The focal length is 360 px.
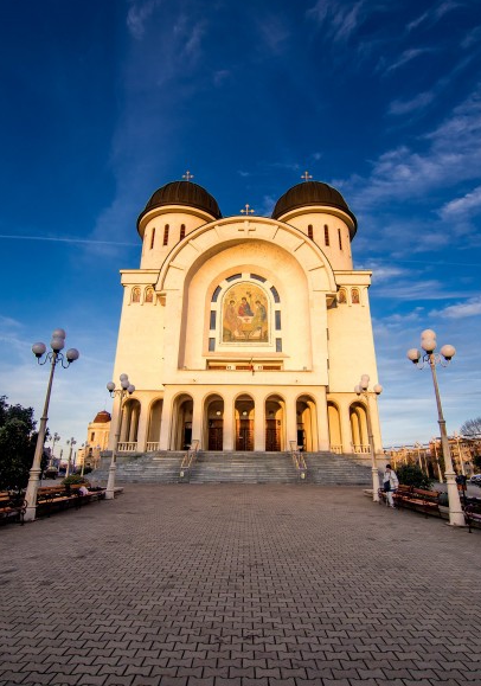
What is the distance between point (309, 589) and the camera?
4478mm

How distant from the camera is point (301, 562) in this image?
553 centimetres

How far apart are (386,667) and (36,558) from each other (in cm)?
525

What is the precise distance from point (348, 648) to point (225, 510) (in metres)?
7.46

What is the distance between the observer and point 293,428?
81.4ft

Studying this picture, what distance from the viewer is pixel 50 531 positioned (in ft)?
25.4

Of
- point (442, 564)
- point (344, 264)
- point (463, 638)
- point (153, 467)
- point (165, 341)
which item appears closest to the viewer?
point (463, 638)

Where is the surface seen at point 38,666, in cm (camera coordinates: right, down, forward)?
(-154, 247, 280)

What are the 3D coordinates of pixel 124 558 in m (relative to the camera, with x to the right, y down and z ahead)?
(-1.78, 3.33, 5.64)

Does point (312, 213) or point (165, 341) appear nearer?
point (165, 341)

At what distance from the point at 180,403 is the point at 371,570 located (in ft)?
75.6

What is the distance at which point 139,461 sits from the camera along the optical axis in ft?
70.7

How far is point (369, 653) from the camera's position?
9.97 feet

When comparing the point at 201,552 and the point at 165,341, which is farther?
the point at 165,341

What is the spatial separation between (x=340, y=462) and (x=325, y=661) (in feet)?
63.2

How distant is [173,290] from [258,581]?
83.6 feet

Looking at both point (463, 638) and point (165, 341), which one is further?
point (165, 341)

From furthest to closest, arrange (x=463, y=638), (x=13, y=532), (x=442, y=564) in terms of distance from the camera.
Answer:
1. (x=13, y=532)
2. (x=442, y=564)
3. (x=463, y=638)

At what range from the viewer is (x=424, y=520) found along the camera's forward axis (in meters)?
9.26

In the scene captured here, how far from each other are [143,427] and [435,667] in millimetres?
26263

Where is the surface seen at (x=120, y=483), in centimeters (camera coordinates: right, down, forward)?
(-593, 694, 1797)

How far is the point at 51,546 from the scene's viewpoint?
21.0ft

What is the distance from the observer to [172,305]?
2818 centimetres
